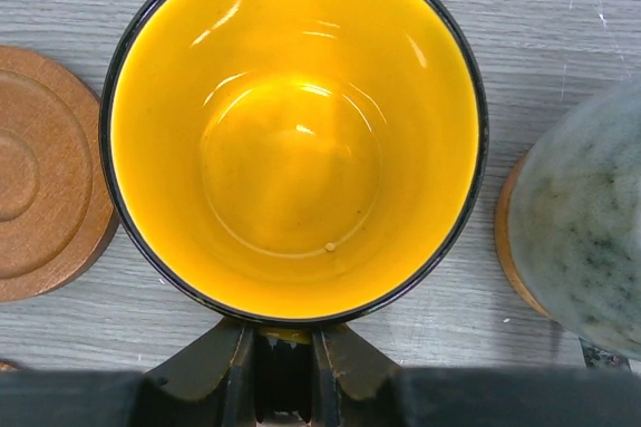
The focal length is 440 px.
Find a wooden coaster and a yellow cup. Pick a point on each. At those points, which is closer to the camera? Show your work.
Wooden coaster: pixel (27, 220), depth: about 18.6 cm
Yellow cup: pixel (294, 120), depth: about 13.9 cm
Compare the depths: 13.9 < 18.6
Closer: yellow cup
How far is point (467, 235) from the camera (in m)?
0.19
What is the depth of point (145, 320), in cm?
19.6
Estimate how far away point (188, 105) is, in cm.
12.1
